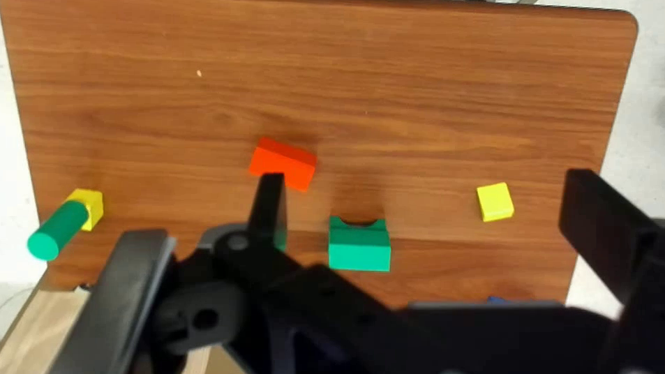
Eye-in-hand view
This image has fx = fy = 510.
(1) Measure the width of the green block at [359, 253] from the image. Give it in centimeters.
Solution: roughly 6.0 cm
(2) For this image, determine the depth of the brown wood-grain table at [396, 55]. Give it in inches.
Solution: roughly 19.0 in
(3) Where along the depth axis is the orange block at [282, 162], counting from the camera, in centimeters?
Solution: roughly 50.1 cm
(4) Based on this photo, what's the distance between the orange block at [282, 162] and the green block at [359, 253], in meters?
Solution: roughly 0.115 m
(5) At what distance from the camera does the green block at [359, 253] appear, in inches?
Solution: roughly 19.4 in
